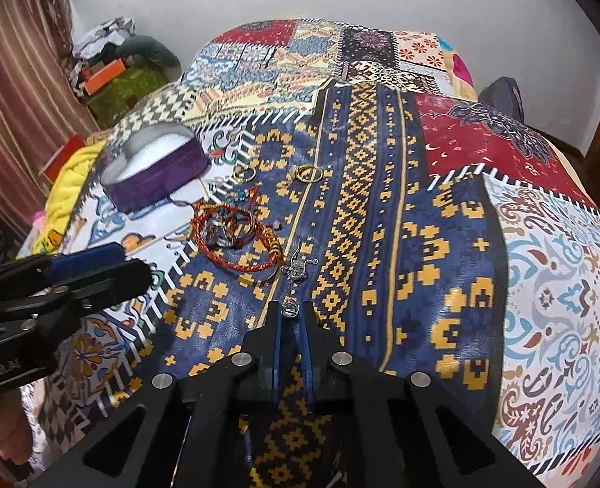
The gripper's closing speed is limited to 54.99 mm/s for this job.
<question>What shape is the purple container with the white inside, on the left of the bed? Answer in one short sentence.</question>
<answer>It is heart-shaped.</answer>
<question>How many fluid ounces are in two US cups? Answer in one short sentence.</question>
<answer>Two US cups hold 16 US fluid ounces.</answer>
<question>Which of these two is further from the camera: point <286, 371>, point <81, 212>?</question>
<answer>The more distant is point <81, 212>.</answer>
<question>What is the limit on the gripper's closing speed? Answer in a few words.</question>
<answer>54.99 mm/s</answer>
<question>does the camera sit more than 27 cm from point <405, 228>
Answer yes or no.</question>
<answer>No</answer>
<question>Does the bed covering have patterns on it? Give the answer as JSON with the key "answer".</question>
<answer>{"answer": "yes"}</answer>
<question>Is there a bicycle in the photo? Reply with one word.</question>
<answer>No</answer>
